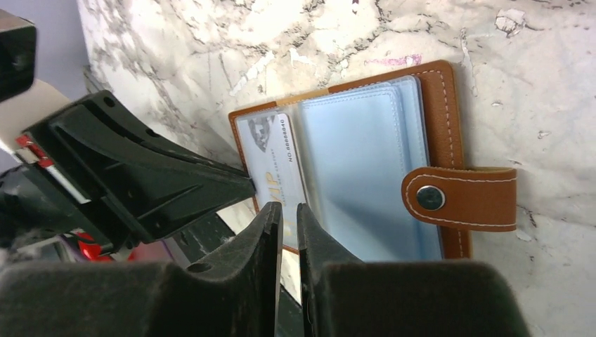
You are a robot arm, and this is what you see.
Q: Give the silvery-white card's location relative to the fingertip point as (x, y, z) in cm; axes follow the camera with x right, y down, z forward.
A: (-1.7, -4.5, 4.1)
